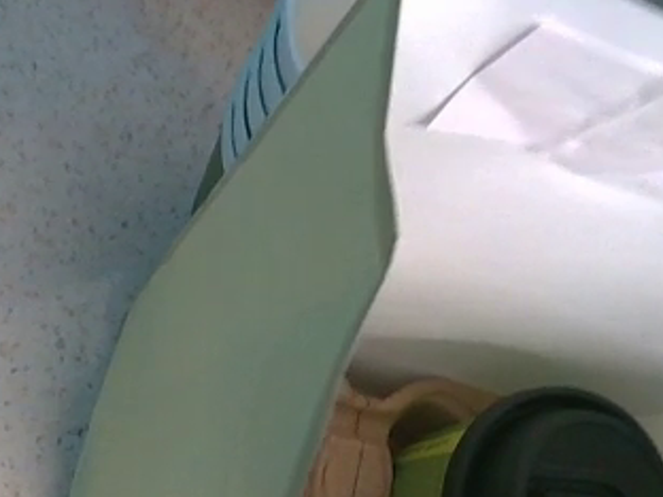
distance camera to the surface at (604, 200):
22 cm
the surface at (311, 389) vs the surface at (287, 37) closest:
The surface at (311, 389)
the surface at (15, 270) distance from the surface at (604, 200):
25 cm
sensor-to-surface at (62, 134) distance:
38 cm
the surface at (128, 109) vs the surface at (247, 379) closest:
The surface at (247, 379)
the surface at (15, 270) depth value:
35 cm
